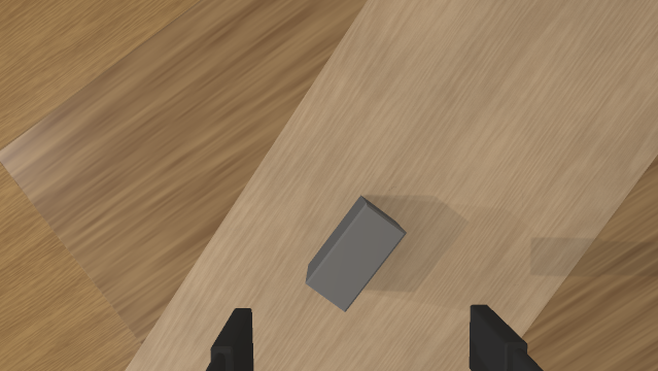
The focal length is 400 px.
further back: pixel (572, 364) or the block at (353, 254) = Pixel (572, 364)
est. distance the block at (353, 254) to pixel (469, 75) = 0.135 m
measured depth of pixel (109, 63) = 0.922 m
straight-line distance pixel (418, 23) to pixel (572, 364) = 0.250 m
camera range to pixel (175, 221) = 0.261 m
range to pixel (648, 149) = 0.257 m
